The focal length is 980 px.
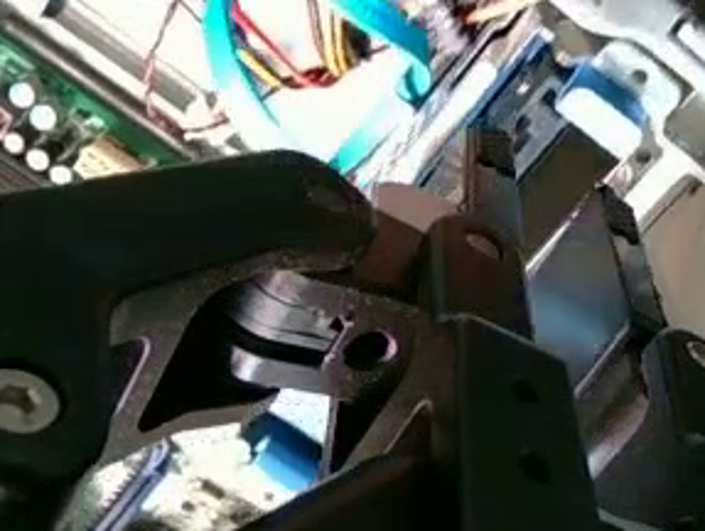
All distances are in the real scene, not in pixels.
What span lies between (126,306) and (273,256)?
1.9cm

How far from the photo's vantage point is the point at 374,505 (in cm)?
8.2

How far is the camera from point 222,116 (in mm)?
332

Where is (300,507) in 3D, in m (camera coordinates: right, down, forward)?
(-0.004, 0.020, 0.079)

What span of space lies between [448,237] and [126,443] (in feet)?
0.149

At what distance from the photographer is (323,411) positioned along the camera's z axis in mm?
213

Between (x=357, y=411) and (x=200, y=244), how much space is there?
0.098 ft

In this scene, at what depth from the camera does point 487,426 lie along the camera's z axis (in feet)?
0.278

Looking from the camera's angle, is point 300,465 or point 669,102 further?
point 300,465

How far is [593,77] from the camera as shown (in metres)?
0.174

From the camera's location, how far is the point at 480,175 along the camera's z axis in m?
0.141

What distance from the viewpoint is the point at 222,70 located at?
0.603ft

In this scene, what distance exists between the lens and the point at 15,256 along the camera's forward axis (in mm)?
85

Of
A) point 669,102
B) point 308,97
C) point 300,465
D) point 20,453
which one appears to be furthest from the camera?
point 308,97

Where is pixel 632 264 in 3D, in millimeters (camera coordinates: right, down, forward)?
(41, 0, 139)

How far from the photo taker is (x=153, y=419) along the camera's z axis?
0.103 m

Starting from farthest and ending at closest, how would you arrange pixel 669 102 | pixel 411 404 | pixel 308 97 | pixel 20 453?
1. pixel 308 97
2. pixel 669 102
3. pixel 411 404
4. pixel 20 453

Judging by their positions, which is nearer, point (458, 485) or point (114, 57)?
point (458, 485)

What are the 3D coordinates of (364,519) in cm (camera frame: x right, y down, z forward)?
(0.1, 2.1, 7.9)

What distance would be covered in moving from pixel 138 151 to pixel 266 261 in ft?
0.858

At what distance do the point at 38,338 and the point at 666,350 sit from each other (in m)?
0.076

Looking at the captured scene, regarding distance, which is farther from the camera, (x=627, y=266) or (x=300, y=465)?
(x=300, y=465)

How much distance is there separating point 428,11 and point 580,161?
4.9 centimetres
